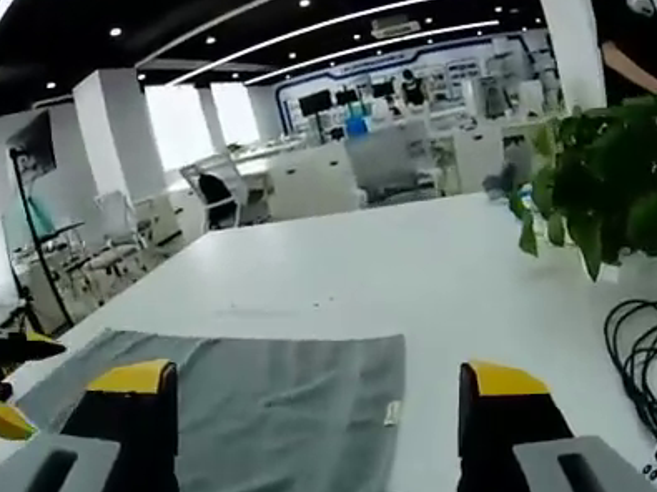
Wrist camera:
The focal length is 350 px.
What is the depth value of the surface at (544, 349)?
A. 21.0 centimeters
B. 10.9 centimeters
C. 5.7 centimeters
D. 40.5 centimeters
D.
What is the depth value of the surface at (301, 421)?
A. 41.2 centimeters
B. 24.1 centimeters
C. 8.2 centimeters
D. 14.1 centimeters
A.
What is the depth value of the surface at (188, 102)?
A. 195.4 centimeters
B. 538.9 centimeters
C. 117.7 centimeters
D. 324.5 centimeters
B.
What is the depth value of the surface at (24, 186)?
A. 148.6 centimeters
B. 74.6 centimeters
A.
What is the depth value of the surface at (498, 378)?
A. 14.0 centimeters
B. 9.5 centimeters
B.
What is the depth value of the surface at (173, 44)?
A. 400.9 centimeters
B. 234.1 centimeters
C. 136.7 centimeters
A.
